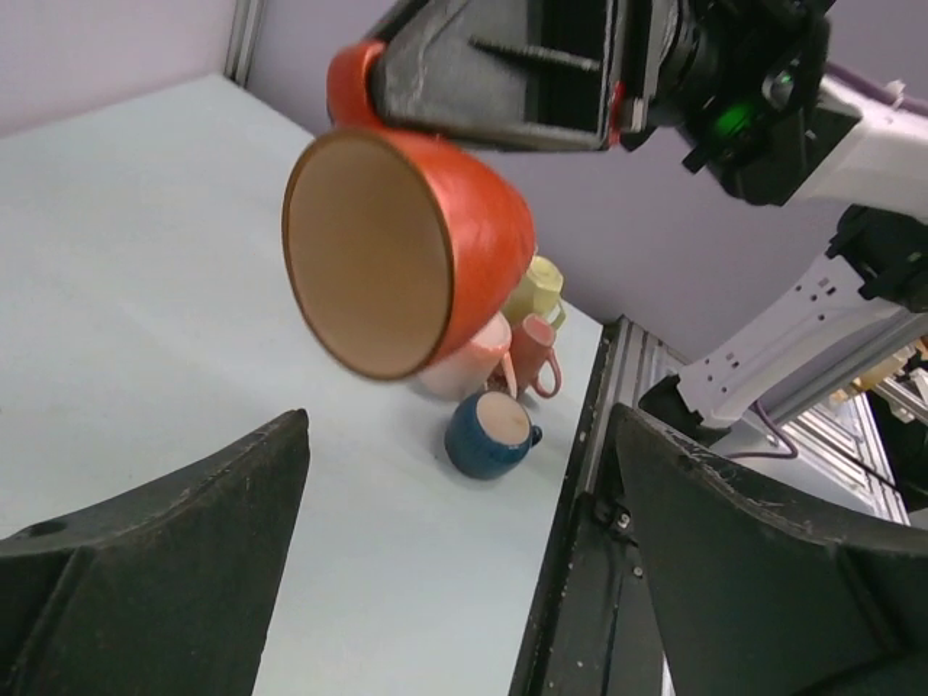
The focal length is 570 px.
In the pointing direction, the distance still to close between the jaws and the orange mug seen at <411, 239> is 27 millimeters.
Centering the tool tip on the orange mug seen at <411, 239> calls for a sideways translation of 12 millimeters to the left.
